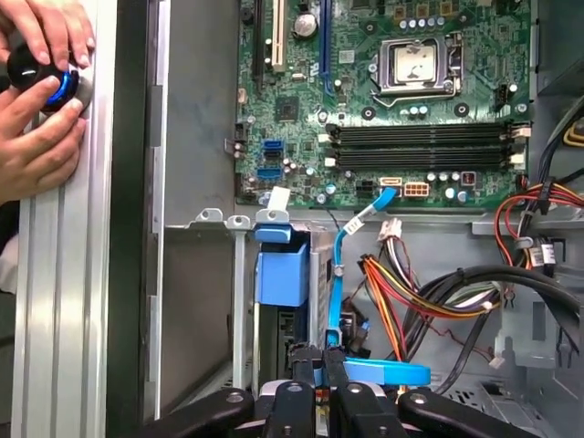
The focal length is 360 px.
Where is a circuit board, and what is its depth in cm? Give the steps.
Pixel: (366, 96)
Edges: (237, 103), (529, 105)
Apparent size = √((529 - 237)² + (105 - 103)²) = 292 px
Actual size ≈ 24.8 cm
Depth = focal length × actual size / apparent size = 360 × 24.8 / 292 = 30.6 cm
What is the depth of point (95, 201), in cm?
39.8
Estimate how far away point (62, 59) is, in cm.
37.0
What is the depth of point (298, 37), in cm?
32.9
